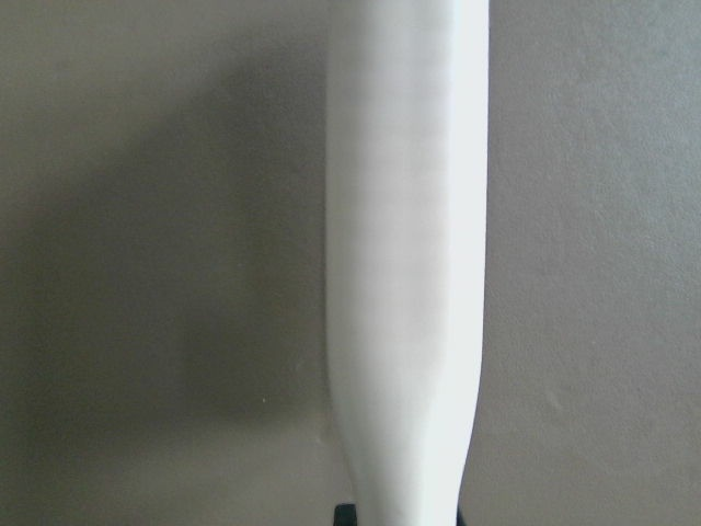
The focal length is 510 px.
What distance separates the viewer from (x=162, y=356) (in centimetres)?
19.6

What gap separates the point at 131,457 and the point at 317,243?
0.362ft

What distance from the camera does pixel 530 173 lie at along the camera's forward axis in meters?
0.192

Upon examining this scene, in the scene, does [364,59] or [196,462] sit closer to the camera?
[364,59]

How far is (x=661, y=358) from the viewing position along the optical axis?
19.3 cm

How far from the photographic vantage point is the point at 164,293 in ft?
0.642

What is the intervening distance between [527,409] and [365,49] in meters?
0.149

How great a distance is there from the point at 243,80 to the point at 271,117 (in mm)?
18

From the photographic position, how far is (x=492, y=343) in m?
0.194

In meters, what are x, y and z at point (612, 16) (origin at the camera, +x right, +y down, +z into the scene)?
(0.098, -0.092, 0.190)

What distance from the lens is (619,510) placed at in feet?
0.639

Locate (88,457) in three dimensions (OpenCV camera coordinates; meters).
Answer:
(-0.103, 0.077, 0.198)

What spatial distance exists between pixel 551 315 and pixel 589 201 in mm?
46

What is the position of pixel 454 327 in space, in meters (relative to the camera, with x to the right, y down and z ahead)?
(0.021, 0.013, 0.102)

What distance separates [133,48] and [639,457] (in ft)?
0.819

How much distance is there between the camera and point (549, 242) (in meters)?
0.193

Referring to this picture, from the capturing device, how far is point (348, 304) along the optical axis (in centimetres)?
10.5

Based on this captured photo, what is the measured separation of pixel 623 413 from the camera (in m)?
0.194

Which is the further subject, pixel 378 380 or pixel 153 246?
pixel 153 246

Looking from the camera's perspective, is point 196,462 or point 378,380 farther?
point 196,462

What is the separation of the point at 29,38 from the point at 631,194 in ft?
0.780
